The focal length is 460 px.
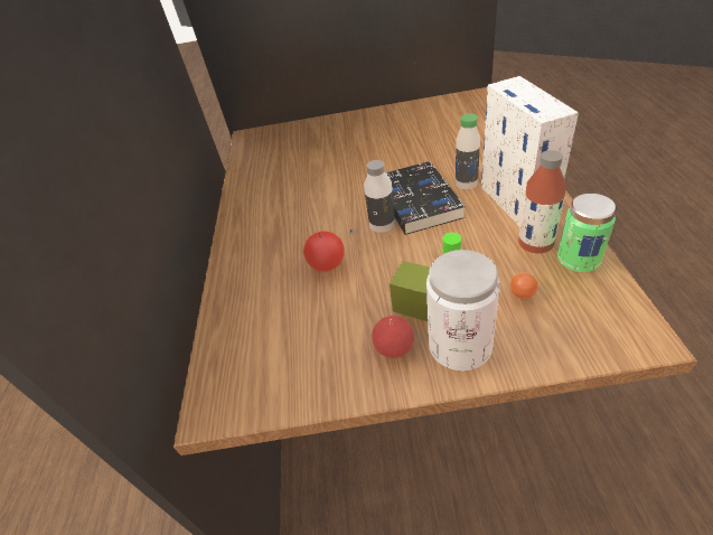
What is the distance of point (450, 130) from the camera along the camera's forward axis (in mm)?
1096

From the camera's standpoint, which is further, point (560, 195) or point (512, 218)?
point (512, 218)

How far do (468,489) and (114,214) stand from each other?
114.3cm

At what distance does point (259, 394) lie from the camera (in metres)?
0.65

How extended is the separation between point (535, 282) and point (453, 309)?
209 mm

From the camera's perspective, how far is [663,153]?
2.28 meters

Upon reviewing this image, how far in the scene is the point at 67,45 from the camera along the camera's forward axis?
635 mm

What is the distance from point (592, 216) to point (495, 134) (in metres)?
0.24

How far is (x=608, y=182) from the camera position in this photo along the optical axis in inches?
85.69

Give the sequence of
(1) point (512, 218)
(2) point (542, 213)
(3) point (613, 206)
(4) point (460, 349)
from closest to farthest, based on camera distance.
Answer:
1. (4) point (460, 349)
2. (3) point (613, 206)
3. (2) point (542, 213)
4. (1) point (512, 218)

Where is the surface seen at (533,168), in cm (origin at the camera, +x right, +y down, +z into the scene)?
(27.6, -15.5, 72.3)

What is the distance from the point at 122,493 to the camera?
1.42 m

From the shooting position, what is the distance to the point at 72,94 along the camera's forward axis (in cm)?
62.6

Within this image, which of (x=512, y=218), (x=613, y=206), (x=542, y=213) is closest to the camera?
(x=613, y=206)

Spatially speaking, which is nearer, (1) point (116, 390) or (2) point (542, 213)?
(1) point (116, 390)

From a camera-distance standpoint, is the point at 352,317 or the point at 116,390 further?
the point at 352,317

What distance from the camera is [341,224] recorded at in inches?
35.21

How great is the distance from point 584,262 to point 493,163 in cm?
24.9

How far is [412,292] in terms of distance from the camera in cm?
66.7

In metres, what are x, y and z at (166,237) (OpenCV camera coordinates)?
(-0.350, -0.055, 0.853)

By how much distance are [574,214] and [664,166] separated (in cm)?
196.8

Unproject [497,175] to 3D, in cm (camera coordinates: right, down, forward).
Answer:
(25.6, -16.8, 84.1)

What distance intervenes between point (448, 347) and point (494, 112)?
42.8 cm
